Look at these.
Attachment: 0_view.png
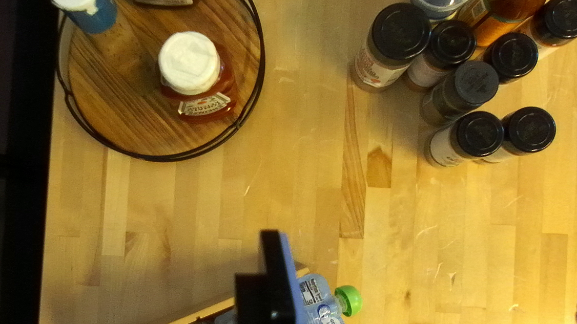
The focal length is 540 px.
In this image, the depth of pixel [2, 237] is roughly 79.5 cm.
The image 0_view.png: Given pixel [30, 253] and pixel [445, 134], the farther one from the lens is pixel [30, 253].
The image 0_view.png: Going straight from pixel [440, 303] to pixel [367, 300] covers 8.3 cm.
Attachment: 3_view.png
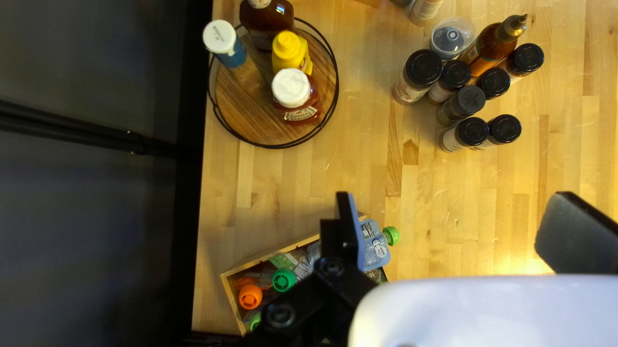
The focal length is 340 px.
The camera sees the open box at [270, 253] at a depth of 54.9 cm.
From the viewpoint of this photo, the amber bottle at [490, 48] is 51.4 cm away.
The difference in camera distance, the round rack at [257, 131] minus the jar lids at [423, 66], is 12.5 cm.
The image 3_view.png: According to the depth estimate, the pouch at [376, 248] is 52.1 cm from the camera.
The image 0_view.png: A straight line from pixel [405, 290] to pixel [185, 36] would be 37.8 cm long.
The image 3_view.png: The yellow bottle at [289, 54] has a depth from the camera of 49.1 cm.
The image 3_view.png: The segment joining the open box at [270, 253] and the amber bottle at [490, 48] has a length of 46.8 cm.
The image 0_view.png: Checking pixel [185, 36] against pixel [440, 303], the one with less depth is pixel [185, 36].
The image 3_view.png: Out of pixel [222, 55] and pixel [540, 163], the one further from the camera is pixel [540, 163].
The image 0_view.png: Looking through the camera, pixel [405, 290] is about 63.5 cm away.
